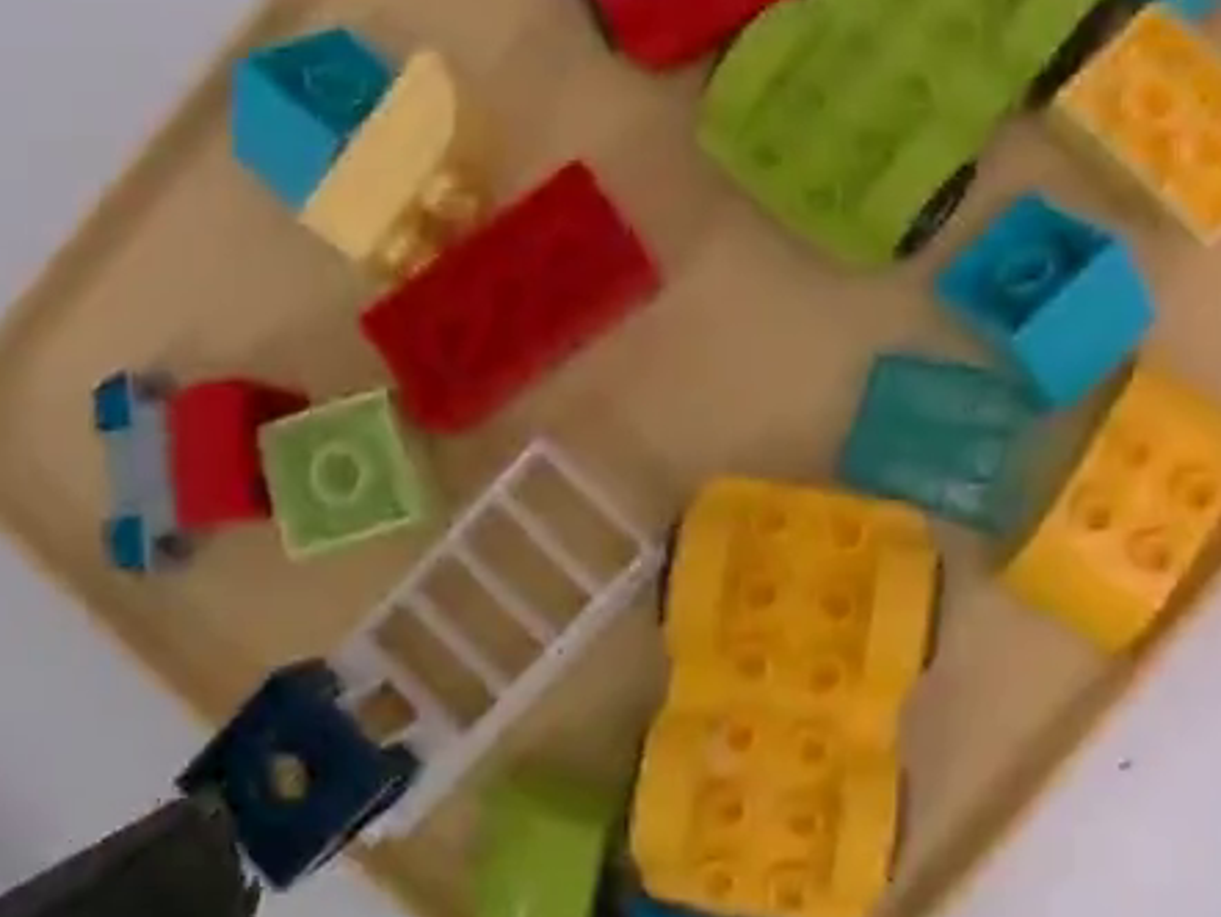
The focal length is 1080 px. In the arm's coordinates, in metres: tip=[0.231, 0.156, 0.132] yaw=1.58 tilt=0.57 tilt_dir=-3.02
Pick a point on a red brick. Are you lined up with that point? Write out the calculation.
Red brick: pixel (506, 299)
Going straight down, the gripper lands at: (811, 683)
Offset right in the picture ≈ -0.070 m
Offset up in the picture ≈ 0.089 m
Picture right, in the arm's axes = (cos(yaw), sin(yaw)) = (cos(1.58), sin(1.58)) = (-0.009, 1.000)
Picture up, in the arm's axes = (-sin(yaw), cos(yaw)) = (-1.000, -0.009)
Move = offset right × picture right + offset up × picture up = -0.070 × (-0.009, 1.000) + 0.089 × (-1.000, -0.009) = (-0.088, -0.071) m
Target = tip + move = (0.231, 0.156) + (-0.088, -0.071) = (0.143, 0.085) m
Length of the move = √((-0.088)² + (-0.071)²) = 0.113 m
Lined up (within 0.02 m)? 0.113 ≥ 0.02, so no
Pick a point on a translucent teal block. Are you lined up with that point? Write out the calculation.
Translucent teal block: pixel (935, 437)
Going straight down, the gripper lands at: (811, 683)
Offset right in the picture ≈ 0.030 m
Offset up in the picture ≈ 0.056 m
Picture right, in the arm's axes = (cos(yaw), sin(yaw)) = (cos(1.58), sin(1.58)) = (-0.009, 1.000)
Picture up, in the arm's axes = (-sin(yaw), cos(yaw)) = (-1.000, -0.009)
Move = offset right × picture right + offset up × picture up = 0.030 × (-0.009, 1.000) + 0.056 × (-1.000, -0.009) = (-0.056, 0.029) m
Target = tip + move = (0.231, 0.156) + (-0.056, 0.029) = (0.175, 0.185) m
Length of the move = √((-0.056)² + 0.029²) = 0.063 m
Lined up (within 0.02 m)? 0.063 ≥ 0.02, so no
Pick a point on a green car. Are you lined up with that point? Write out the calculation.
Green car: pixel (912, 45)
Going straight down, the gripper lands at: (811, 683)
Offset right in the picture ≈ 0.025 m
Offset up in the picture ≈ 0.144 m
Picture right, in the arm's axes = (cos(yaw), sin(yaw)) = (cos(1.58), sin(1.58)) = (-0.009, 1.000)
Picture up, in the arm's axes = (-sin(yaw), cos(yaw)) = (-1.000, -0.009)
Move = offset right × picture right + offset up × picture up = 0.025 × (-0.009, 1.000) + 0.144 × (-1.000, -0.009) = (-0.144, 0.024) m
Target = tip + move = (0.231, 0.156) + (-0.144, 0.024) = (0.087, 0.180) m
Length of the move = √((-0.144)² + 0.024²) = 0.146 m
Lined up (within 0.02 m)? 0.146 ≥ 0.02, so no
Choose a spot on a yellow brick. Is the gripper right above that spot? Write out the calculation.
Yellow brick: pixel (1139, 506)
Going straight down, the gripper lands at: (811, 683)
Offset right in the picture ≈ 0.073 m
Offset up in the picture ≈ 0.038 m
Picture right, in the arm's axes = (cos(yaw), sin(yaw)) = (cos(1.58), sin(1.58)) = (-0.009, 1.000)
Picture up, in the arm's axes = (-sin(yaw), cos(yaw)) = (-1.000, -0.009)
Move = offset right × picture right + offset up × picture up = 0.073 × (-0.009, 1.000) + 0.038 × (-1.000, -0.009) = (-0.039, 0.073) m
Target = tip + move = (0.231, 0.156) + (-0.039, 0.073) = (0.192, 0.229) m
Length of the move = √((-0.039)² + 0.073²) = 0.083 m
Lined up (within 0.02 m)? 0.083 ≥ 0.02, so no
